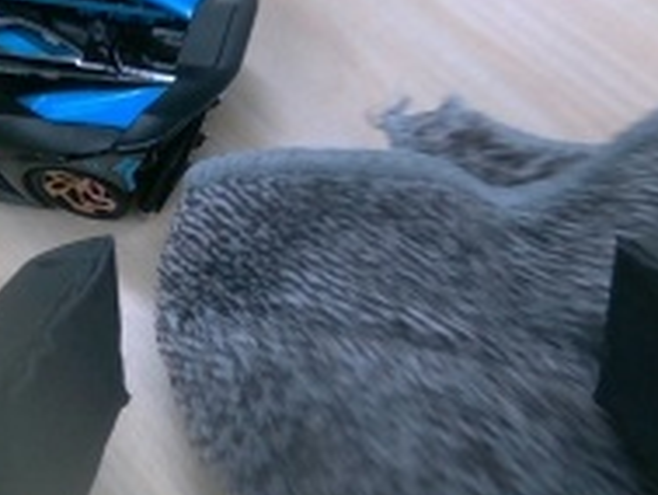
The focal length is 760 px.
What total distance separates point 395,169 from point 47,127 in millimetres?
71

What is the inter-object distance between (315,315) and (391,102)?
0.213ft

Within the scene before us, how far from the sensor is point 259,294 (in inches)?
6.00

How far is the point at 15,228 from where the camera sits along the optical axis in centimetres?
16.9

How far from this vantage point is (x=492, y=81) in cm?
19.2

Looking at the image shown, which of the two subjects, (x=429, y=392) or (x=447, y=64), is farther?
(x=447, y=64)

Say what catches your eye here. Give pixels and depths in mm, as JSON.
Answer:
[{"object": "cloth", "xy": [395, 399], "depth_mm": 136}]

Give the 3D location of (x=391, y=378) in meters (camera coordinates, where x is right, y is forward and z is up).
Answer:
(0.011, 0.139, -0.024)

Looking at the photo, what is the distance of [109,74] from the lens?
154mm

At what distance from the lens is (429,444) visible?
0.128 m

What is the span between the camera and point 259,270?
0.152 meters

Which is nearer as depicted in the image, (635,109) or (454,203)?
(454,203)

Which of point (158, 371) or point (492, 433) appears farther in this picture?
point (158, 371)

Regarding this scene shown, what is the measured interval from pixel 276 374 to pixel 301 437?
1.4cm

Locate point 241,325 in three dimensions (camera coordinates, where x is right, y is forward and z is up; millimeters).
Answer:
(-17, 149, -15)

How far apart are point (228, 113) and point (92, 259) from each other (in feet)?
0.320

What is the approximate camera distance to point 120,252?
16.7 cm

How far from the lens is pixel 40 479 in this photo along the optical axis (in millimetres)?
74
